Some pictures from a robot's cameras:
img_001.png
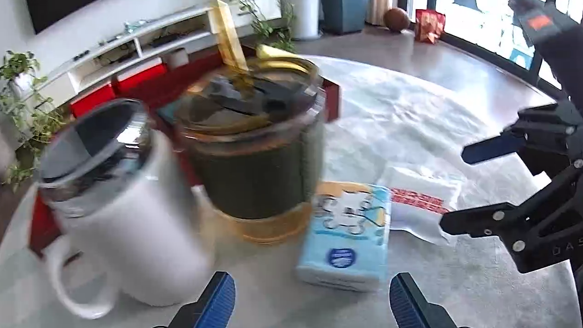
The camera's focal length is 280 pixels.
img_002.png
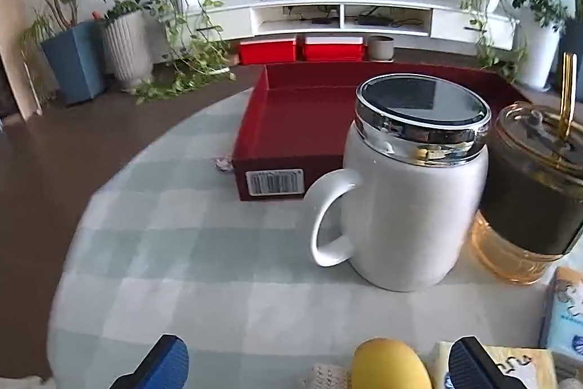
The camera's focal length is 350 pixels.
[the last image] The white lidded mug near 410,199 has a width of 7.4 cm.
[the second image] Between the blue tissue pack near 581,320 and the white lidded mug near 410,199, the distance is 13.1 cm.
